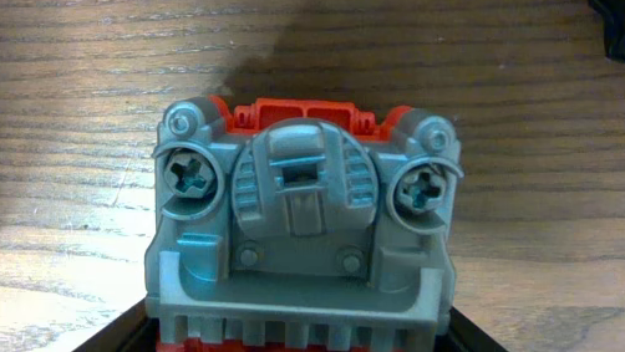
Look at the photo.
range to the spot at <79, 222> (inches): 5.1
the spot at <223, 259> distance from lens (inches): 3.0
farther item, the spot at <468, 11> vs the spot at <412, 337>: spot at <468, 11>
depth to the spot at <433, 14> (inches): 4.6
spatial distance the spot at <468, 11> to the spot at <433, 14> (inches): 0.4
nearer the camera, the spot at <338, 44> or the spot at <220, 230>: spot at <220, 230>
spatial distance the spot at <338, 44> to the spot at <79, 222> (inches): 4.0
